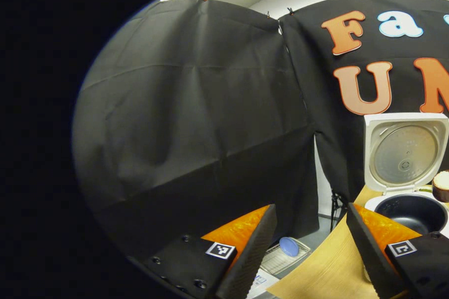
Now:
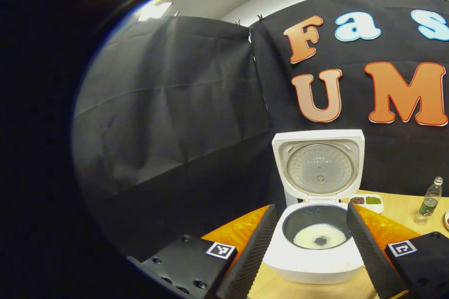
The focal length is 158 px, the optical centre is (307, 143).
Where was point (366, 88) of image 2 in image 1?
[415, 81]
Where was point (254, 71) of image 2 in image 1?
[289, 62]
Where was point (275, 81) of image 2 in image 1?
[311, 73]
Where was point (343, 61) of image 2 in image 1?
[390, 55]
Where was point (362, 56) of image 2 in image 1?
[408, 51]
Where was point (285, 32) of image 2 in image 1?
[323, 24]
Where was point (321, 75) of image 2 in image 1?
[369, 67]
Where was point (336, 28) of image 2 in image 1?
[379, 23]
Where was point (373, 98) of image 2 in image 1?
[423, 91]
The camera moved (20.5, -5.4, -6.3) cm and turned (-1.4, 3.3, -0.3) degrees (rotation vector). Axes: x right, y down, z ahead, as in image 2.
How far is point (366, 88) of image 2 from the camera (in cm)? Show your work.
In image 1: (415, 81)
Lens distortion: too large to triangulate
Estimated depth ≈ 63.4 cm
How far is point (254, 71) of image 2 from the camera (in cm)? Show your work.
In image 1: (289, 62)
Lens distortion: too large to triangulate
Estimated depth ≈ 98.2 cm
